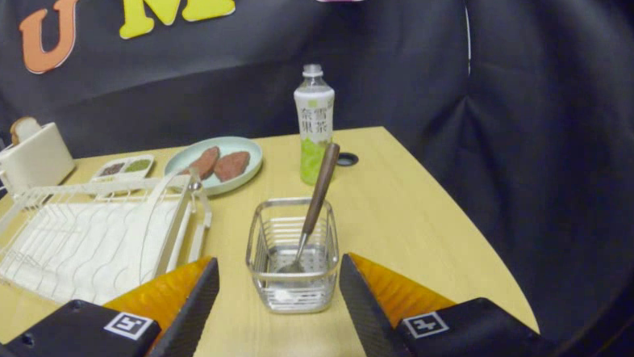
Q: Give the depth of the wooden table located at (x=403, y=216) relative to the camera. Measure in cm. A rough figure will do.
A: 36
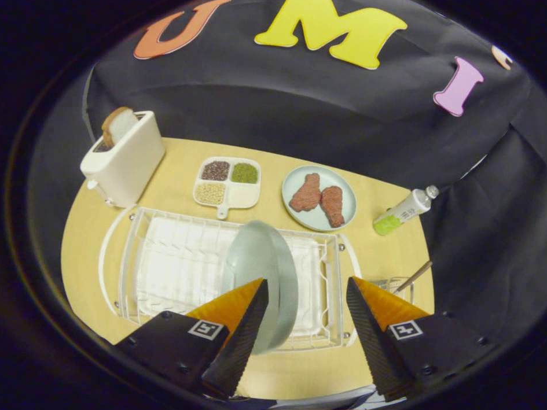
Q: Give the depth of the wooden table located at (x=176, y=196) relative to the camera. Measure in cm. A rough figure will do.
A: 40
